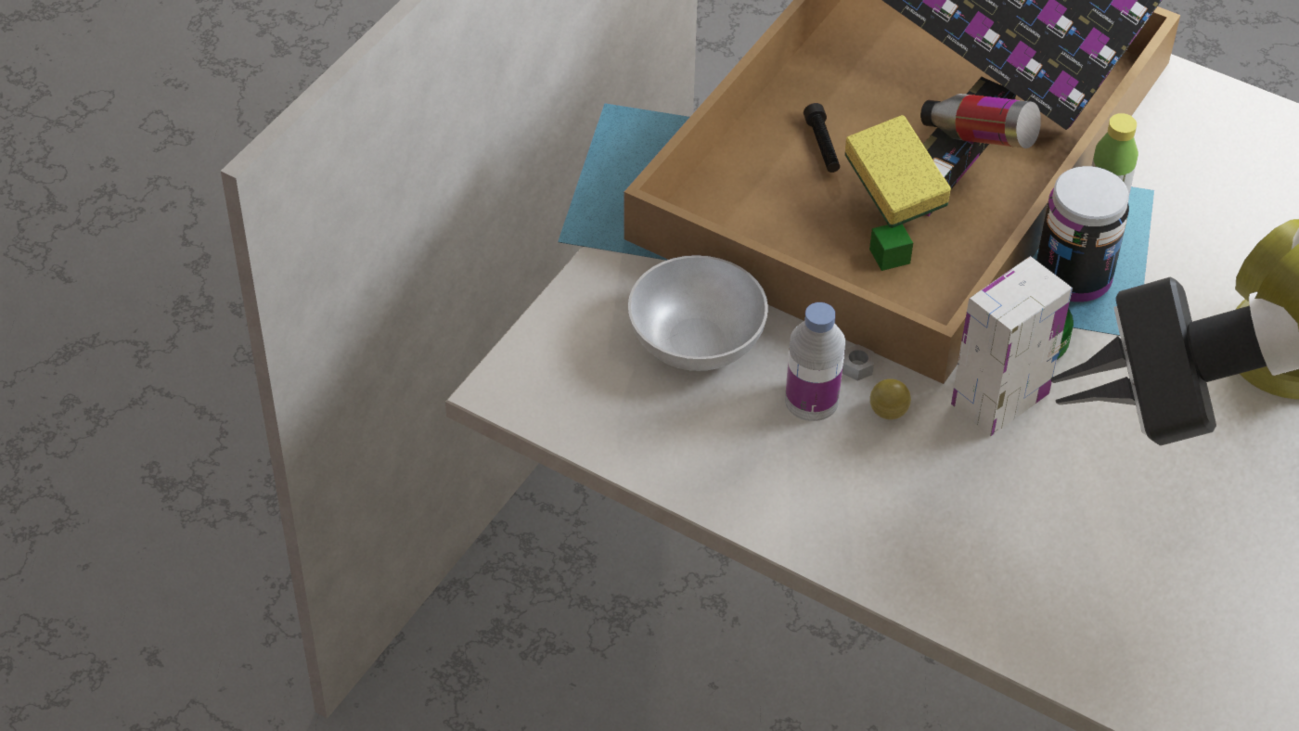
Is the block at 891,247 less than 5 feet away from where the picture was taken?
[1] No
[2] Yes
1

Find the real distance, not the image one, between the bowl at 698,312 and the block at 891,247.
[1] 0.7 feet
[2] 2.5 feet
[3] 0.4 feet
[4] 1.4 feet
1

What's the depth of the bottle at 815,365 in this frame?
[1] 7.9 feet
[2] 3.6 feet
1

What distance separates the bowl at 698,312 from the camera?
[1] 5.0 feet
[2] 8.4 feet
2

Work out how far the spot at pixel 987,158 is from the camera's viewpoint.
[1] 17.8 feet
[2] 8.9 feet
2

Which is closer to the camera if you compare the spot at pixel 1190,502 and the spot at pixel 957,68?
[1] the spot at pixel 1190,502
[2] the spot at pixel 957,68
1

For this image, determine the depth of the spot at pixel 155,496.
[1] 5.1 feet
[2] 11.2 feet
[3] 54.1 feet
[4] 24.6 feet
2

